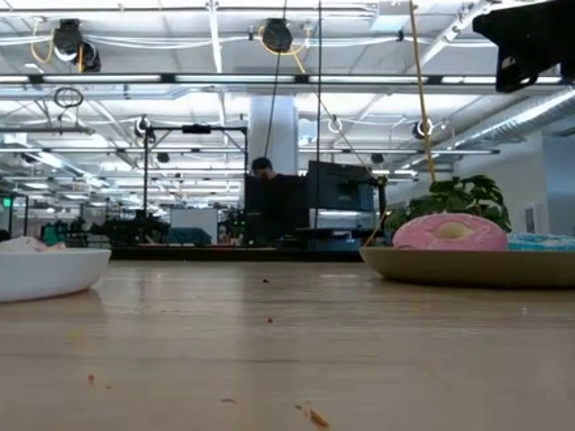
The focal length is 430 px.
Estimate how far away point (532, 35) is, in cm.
33.4
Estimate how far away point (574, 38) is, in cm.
32.5
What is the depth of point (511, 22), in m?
0.339
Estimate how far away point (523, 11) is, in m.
0.337
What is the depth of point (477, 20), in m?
0.346
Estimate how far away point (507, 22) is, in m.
0.340
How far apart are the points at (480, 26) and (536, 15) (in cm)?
4.0
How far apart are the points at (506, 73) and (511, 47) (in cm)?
9.6
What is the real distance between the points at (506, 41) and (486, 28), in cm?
2.3
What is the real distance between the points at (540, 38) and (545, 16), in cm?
2.0
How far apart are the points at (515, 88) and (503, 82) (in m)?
0.029
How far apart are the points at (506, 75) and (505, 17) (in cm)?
11.6
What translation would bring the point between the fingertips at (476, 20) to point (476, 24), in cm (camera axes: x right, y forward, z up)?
-0.1, -0.2, -0.4
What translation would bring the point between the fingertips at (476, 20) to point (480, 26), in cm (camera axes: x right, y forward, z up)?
0.1, -0.3, -0.7
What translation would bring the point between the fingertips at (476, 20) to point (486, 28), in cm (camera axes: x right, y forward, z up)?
0.5, -0.5, -0.9
